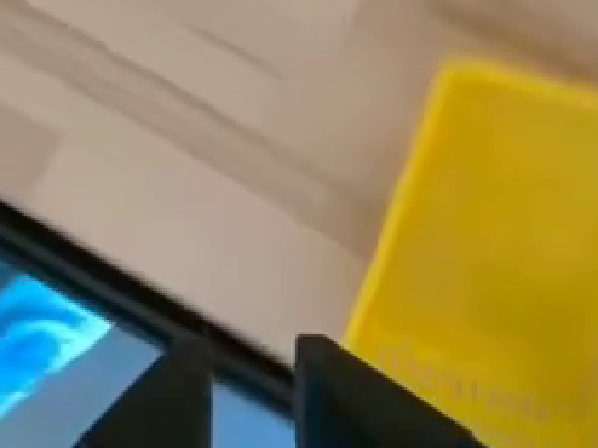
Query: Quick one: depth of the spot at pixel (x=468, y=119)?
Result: The camera is 31.3 cm from the spot at pixel (x=468, y=119).
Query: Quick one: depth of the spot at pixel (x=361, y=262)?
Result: The camera is 35.2 cm from the spot at pixel (x=361, y=262).
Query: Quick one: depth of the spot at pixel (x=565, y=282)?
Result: The camera is 33.8 cm from the spot at pixel (x=565, y=282).
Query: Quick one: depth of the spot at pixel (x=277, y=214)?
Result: The camera is 34.9 cm from the spot at pixel (x=277, y=214).
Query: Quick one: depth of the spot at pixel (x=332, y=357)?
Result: The camera is 9.6 cm from the spot at pixel (x=332, y=357).
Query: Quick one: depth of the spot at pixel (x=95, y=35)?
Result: The camera is 32.9 cm from the spot at pixel (x=95, y=35).
